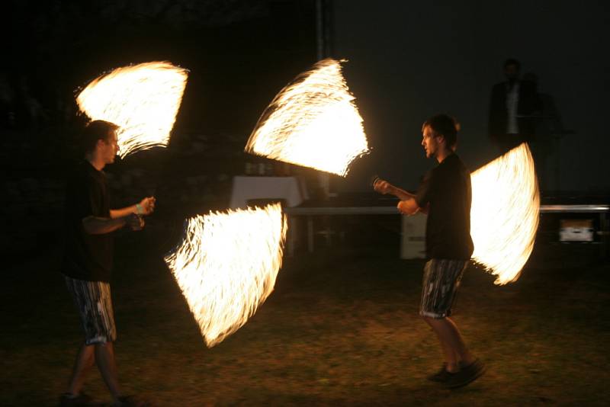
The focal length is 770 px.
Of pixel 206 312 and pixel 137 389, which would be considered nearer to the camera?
pixel 137 389

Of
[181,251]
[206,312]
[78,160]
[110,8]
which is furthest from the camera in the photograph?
[110,8]

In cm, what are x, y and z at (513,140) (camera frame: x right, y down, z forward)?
(278, -84, 1023)

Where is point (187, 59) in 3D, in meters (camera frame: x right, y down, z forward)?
(-3.20, -3.90, 20.83)

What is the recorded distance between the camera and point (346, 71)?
36.9ft

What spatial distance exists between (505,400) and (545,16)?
760cm

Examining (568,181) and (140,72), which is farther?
(568,181)

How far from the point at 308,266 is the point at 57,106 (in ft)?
39.2

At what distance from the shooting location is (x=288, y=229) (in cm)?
1042

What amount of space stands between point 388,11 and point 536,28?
6.97ft

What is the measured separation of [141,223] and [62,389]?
1575 mm

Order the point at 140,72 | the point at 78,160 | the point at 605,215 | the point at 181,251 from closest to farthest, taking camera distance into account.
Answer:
the point at 140,72 → the point at 181,251 → the point at 605,215 → the point at 78,160

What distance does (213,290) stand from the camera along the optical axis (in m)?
6.29

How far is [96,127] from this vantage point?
453 centimetres

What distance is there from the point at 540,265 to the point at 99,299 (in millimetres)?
6522

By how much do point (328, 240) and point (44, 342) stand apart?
5492mm

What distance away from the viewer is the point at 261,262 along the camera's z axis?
7.50 metres

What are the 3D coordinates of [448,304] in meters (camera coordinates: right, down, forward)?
(0.91, 0.64, 4.83)

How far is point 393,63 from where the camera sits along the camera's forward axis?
11.3 meters

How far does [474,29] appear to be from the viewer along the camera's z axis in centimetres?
1109

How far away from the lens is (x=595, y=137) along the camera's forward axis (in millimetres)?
10961

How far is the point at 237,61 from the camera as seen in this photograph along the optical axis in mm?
20812

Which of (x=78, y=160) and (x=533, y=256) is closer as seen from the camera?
(x=533, y=256)
